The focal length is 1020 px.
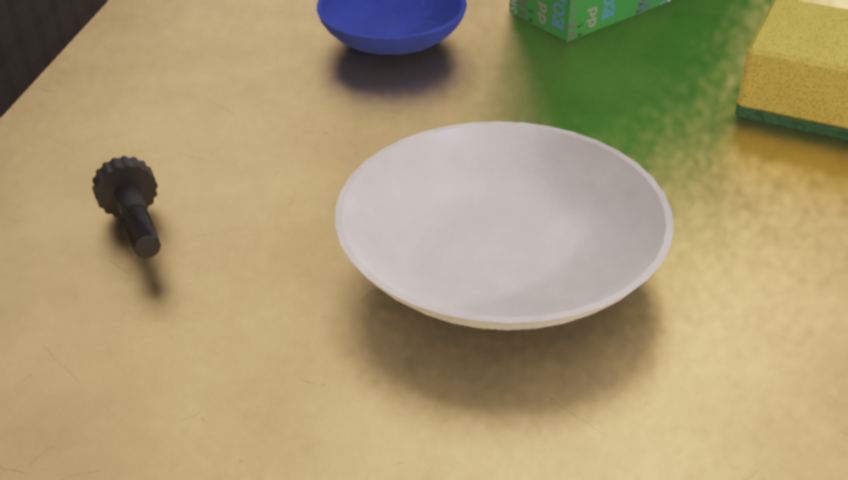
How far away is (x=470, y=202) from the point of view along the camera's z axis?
1.573ft

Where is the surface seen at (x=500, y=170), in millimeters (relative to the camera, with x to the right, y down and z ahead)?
(37, -33, 487)

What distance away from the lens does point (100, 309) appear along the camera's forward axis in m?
0.43

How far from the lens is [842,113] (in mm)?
518

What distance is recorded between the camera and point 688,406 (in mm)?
383

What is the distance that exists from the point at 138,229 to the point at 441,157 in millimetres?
143

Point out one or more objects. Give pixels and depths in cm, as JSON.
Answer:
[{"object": "bowl", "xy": [391, 23], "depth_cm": 63.2}]

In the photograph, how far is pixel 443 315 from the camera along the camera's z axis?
0.38 metres

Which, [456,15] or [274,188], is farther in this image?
[456,15]

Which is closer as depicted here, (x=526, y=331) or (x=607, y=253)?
(x=526, y=331)

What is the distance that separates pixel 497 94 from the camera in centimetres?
56.9

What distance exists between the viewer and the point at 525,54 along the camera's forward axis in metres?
0.61

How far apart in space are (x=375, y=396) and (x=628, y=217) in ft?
0.47

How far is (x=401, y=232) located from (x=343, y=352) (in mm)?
73

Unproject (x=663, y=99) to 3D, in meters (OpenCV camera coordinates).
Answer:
(0.132, -0.078, 0.562)

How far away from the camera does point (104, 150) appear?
20.82 inches

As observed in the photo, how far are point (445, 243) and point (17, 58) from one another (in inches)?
26.44

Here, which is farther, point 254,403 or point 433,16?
point 433,16
